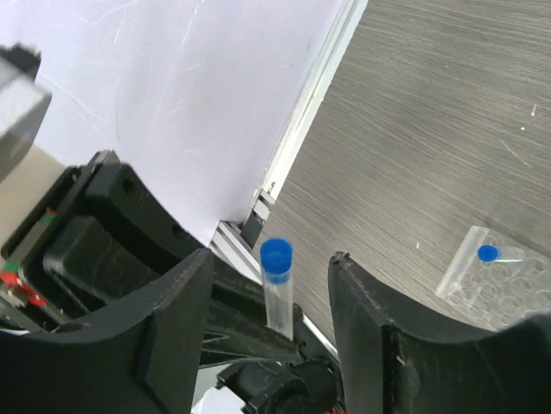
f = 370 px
distance camera to the surface at (120, 49) (cm): 42
distance from camera to the surface at (489, 142) (cm): 36
the surface at (232, 381) z-depth (cm): 38
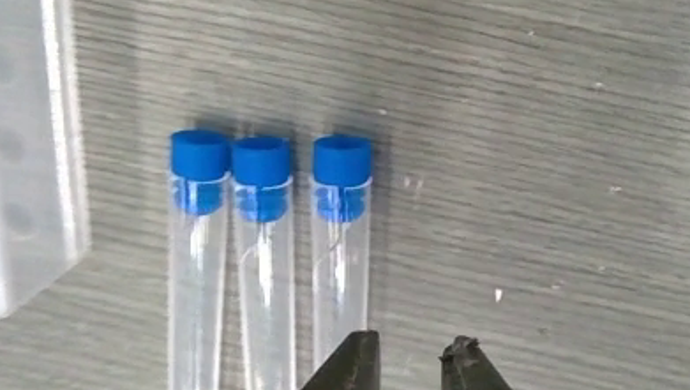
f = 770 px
distance camera to the surface at (454, 228) (cm): 18
distance from camera to the surface at (136, 270) (cm): 20
the surface at (463, 166) z-depth (cm): 17
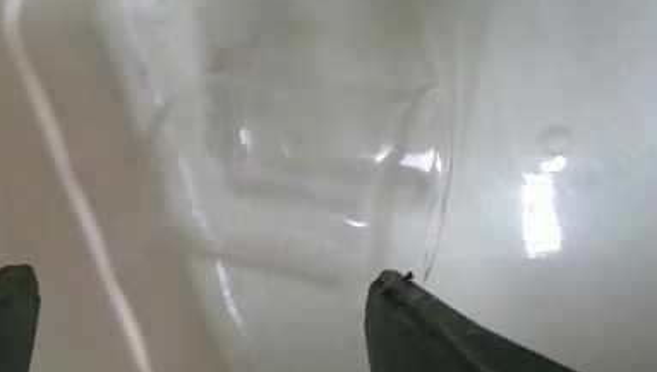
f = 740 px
distance camera to the surface at (23, 19) (cm): 19
distance from camera to the surface at (611, 194) (cm): 21
the surface at (469, 18) z-depth (cm): 20
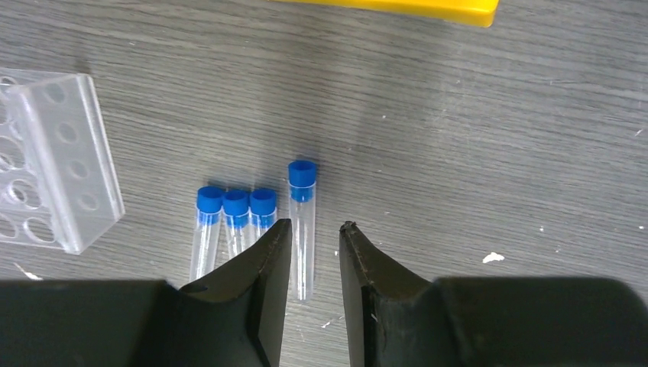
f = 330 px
distance camera to the surface at (545, 79) (cm): 13
distance from camera to the surface at (538, 257) (cm): 17
the surface at (419, 115) z-depth (cm): 14
